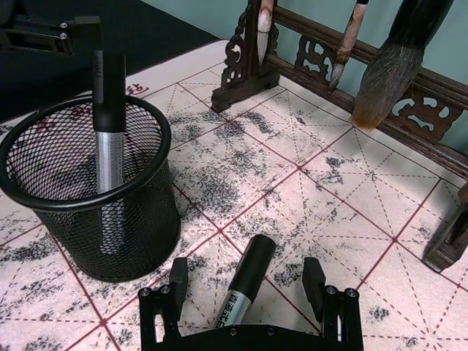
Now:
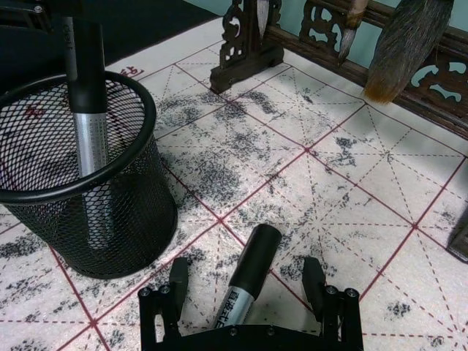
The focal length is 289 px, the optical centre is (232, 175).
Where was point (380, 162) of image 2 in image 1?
[365, 181]
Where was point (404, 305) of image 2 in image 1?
[383, 310]
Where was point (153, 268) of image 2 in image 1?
[159, 273]
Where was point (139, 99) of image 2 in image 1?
[155, 121]
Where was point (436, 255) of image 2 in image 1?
[413, 266]
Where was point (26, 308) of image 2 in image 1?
[40, 308]
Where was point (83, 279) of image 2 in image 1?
[93, 282]
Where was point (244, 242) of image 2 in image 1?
[242, 251]
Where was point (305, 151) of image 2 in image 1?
[298, 168]
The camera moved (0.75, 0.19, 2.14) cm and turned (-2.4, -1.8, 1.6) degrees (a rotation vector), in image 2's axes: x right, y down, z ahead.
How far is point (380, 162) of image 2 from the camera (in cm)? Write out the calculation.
Same point in image 1: (365, 181)
Lens distortion: small
Without the rotation = (365, 181) rotated by (2.4, 1.8, -1.6) degrees = (376, 165)
Disparity in x = 376 - 380 = -4 px, too small to triangulate
Depth ≈ 24.5 cm
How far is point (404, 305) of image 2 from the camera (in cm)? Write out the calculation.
Same point in image 1: (383, 310)
Lens distortion: small
Without the rotation = (383, 310) rotated by (2.4, 1.8, -1.6) degrees = (395, 293)
Disparity in y = 293 - 305 = -12 px
Pixels from centre = 293 - 175 = 118 px
Depth = (focal length × move down - pixels from centre × move ahead) / disparity = (289 × 0.19 - 118 × 2.14) / (-12) = (54.91 - 252.52) / (-12) = -197.61 / (-12) = 16.5 cm
